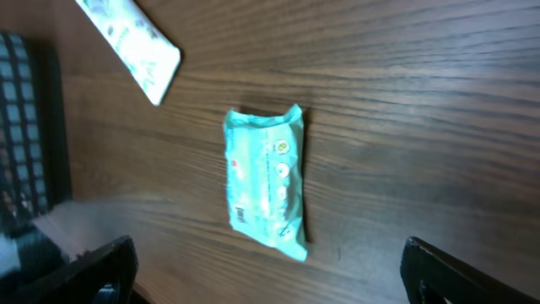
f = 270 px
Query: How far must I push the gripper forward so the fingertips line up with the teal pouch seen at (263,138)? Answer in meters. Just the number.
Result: 0.123
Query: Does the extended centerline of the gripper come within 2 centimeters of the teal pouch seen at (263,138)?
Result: Yes
